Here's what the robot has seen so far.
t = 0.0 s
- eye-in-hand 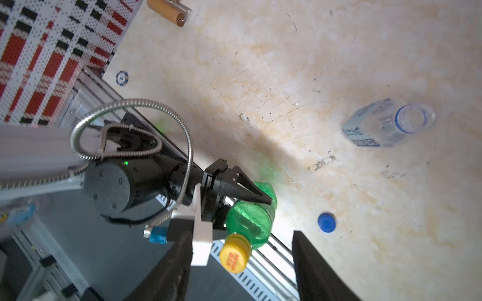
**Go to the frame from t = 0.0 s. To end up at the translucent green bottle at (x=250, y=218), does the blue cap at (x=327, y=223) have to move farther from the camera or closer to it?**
Closer

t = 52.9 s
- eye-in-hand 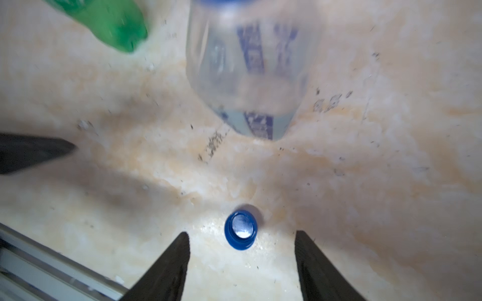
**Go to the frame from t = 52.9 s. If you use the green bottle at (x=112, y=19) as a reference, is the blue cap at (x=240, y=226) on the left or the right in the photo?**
Right

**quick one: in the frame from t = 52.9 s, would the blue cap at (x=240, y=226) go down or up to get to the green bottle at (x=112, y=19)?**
Up

